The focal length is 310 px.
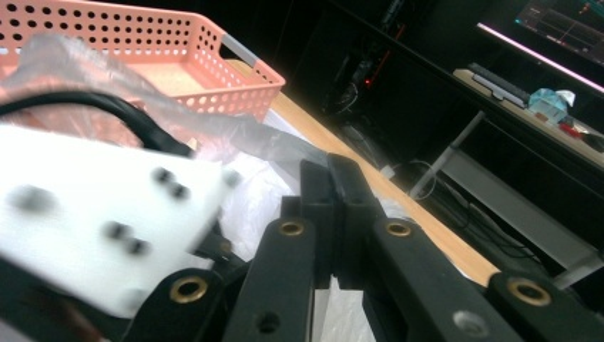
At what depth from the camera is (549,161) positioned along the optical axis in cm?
131.4

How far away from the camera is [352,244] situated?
8.0 cm

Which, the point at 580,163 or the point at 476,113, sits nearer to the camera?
the point at 580,163

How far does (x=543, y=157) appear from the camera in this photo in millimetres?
1318

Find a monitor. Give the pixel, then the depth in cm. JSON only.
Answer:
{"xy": [563, 17], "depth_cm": 117.0}

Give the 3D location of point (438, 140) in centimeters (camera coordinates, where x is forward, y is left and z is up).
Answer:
(159.4, -70.5, 15.7)

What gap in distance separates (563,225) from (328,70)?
128.1 cm

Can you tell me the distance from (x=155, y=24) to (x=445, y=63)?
167.9cm

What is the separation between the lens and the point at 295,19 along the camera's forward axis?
1.363 meters

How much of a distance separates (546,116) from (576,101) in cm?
34.1

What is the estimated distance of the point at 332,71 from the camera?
1.584 metres

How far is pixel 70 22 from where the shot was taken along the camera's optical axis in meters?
0.376

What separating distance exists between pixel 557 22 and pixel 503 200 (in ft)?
2.540

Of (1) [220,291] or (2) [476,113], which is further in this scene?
(2) [476,113]

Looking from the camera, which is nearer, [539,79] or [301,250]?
[301,250]

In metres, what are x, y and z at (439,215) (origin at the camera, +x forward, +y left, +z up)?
(1.792, -0.801, -0.262)

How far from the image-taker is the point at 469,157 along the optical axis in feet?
4.998

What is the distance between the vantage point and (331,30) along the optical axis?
141.1 centimetres
